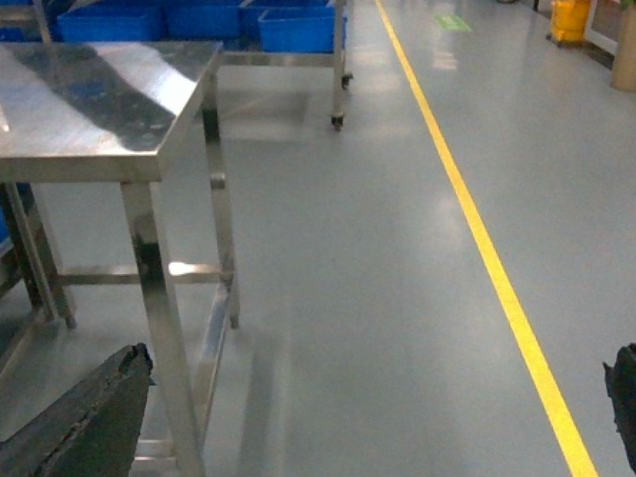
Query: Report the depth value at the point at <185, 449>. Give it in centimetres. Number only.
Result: 102.0
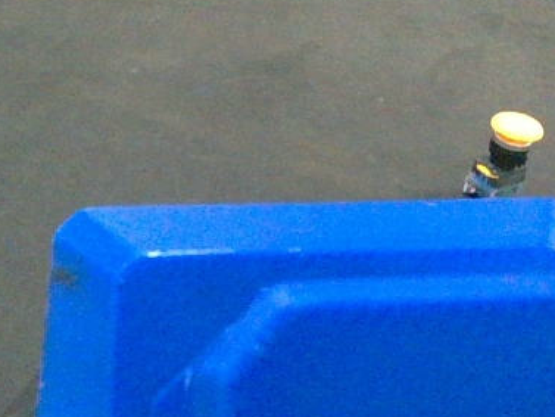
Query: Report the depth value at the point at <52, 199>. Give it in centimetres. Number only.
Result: 48.7
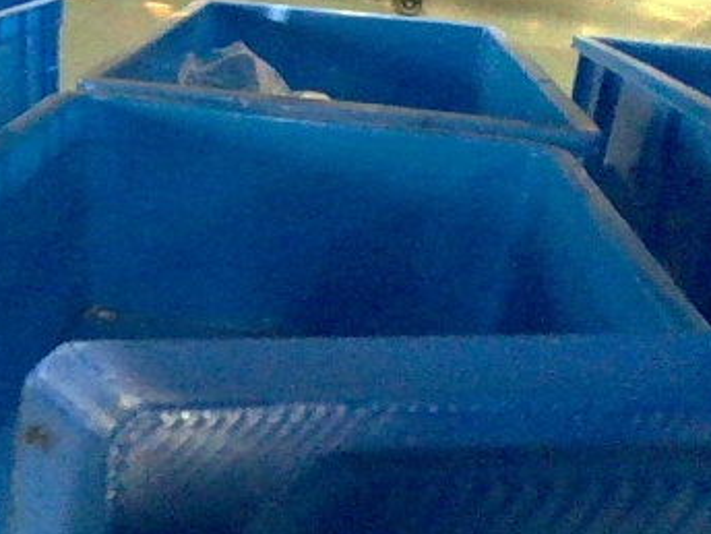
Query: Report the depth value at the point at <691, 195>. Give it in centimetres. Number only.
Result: 65.2
